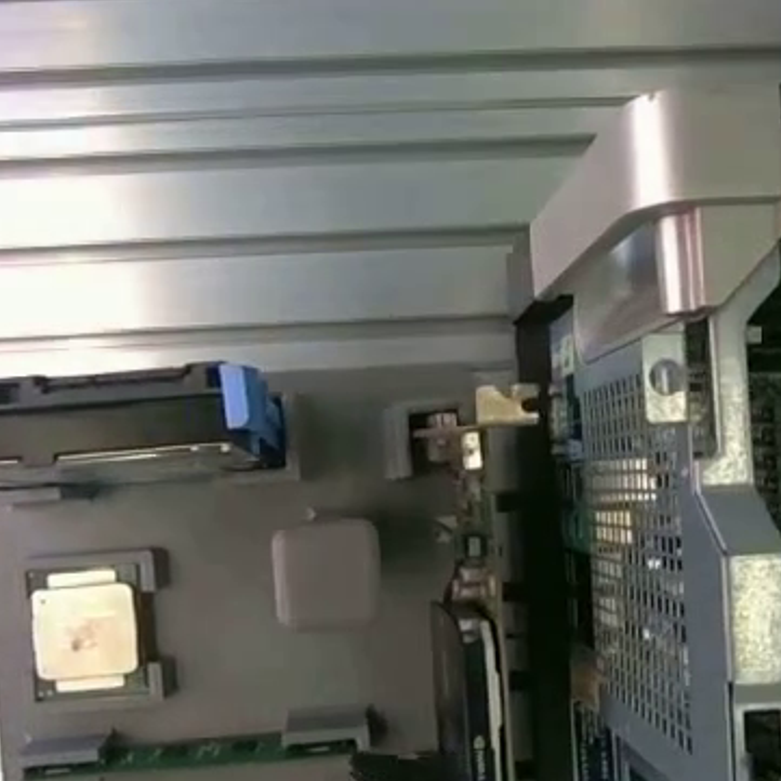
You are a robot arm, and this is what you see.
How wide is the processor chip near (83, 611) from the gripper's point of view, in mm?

about 43 mm

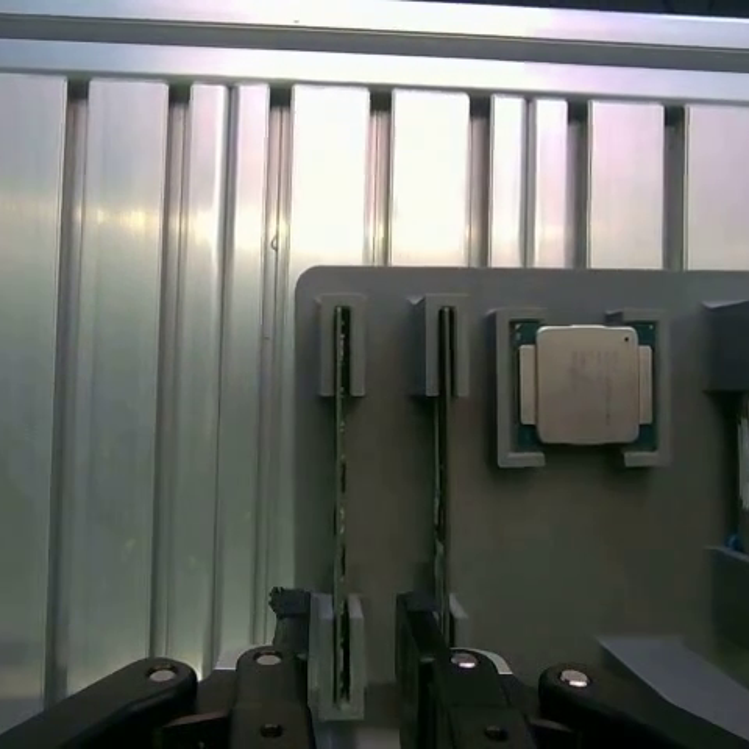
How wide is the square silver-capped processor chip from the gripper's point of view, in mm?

about 38 mm

